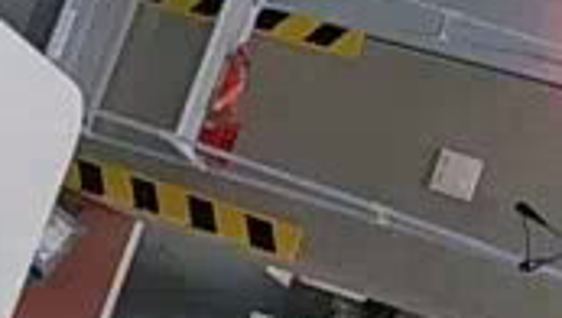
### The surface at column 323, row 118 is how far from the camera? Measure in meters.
2.111 m.

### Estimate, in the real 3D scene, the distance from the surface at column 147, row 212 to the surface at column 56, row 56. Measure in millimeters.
552 mm.

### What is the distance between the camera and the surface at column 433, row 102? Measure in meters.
2.089 m.

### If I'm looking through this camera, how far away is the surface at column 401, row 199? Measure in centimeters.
202.5 cm.

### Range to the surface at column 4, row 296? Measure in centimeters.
51.0 cm.

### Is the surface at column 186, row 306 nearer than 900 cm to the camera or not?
Yes.

